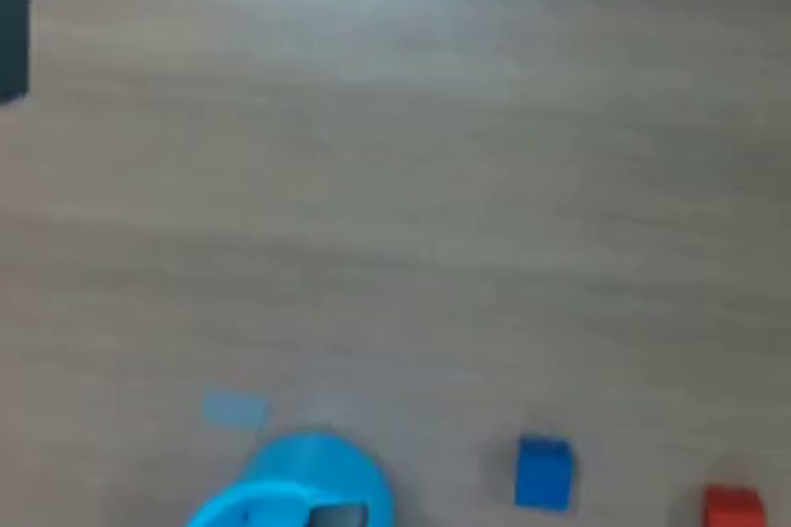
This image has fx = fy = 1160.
When pixel columns are numbered from the right, which object has the smaller column index, the blue cube at (545, 472) or the red cube at (730, 522)? -> The red cube
Which half of the photo would you search to find the blue cube at (545, 472), left or right? -> Right
If the camera wanted to lean toward the red cube at (730, 522), which way would it lean, left or right? -> Right
